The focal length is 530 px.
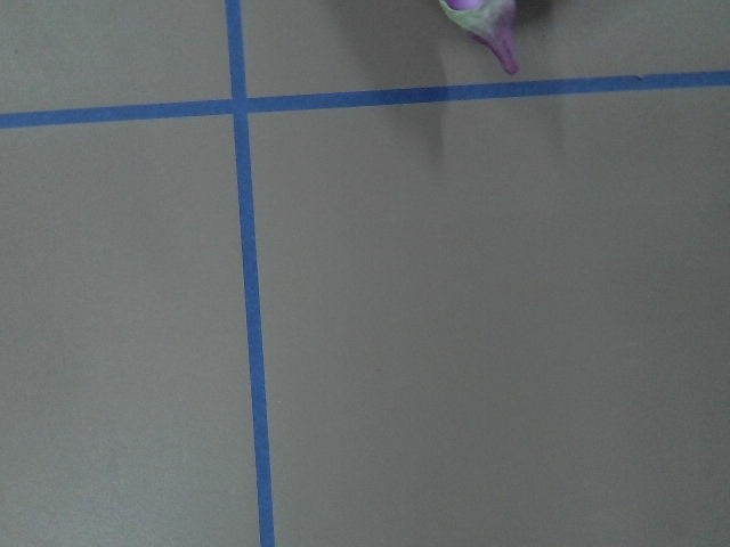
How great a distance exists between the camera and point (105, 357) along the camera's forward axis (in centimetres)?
37.0

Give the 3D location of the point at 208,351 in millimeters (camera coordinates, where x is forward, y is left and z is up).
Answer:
(368, 109, -53)

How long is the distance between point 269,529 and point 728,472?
319 millimetres

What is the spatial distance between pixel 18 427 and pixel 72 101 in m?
0.233

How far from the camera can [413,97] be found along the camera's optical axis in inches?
13.97

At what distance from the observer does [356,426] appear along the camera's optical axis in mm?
367

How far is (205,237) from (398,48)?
182 mm

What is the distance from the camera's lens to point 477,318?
36.0 centimetres

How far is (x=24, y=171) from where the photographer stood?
0.365m

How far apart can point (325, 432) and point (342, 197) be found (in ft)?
0.534

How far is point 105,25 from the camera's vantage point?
1.176 feet

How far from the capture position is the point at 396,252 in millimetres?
360

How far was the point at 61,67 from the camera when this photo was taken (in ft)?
1.184

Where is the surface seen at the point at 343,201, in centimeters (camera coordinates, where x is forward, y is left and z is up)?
(35.9, 1.4, 5.1)

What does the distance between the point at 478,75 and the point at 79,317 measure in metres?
0.320

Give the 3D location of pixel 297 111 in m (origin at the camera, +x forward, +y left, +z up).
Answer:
(0.358, 0.046, 0.111)

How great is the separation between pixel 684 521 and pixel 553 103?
300 millimetres

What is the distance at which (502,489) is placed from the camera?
0.365 metres
